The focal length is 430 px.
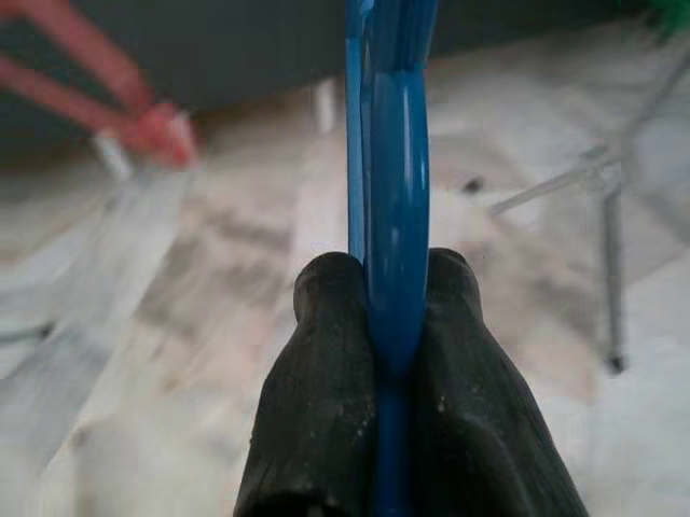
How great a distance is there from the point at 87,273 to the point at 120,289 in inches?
3.93

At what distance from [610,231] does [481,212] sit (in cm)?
33.0

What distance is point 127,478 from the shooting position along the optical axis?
0.719m

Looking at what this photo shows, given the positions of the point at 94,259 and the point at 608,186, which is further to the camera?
the point at 94,259

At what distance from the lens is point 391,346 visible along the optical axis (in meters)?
0.067

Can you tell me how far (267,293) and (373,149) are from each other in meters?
0.857

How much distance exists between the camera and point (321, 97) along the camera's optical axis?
43.82 inches

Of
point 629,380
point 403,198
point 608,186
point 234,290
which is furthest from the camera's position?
point 234,290

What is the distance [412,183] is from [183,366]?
2.787ft

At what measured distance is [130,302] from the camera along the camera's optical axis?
0.908 meters

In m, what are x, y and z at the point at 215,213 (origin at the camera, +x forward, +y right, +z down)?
(1.042, -0.329, -0.116)

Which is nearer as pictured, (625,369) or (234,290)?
(625,369)

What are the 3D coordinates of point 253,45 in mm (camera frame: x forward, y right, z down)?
(882, -202, -442)

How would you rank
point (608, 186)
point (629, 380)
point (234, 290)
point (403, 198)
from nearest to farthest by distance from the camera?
point (403, 198) → point (608, 186) → point (629, 380) → point (234, 290)

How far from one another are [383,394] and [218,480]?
75.5cm

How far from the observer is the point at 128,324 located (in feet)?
2.880

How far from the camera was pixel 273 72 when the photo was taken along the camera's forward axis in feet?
3.077

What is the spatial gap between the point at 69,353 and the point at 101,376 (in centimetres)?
9.3

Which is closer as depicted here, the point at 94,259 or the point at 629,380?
the point at 629,380

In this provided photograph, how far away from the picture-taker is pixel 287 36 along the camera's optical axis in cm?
88.8

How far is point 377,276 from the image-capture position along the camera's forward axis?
6.6cm

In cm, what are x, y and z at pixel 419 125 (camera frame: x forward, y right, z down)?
(6.6, 1.0, -2.1)

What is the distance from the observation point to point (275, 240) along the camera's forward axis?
38.68 inches
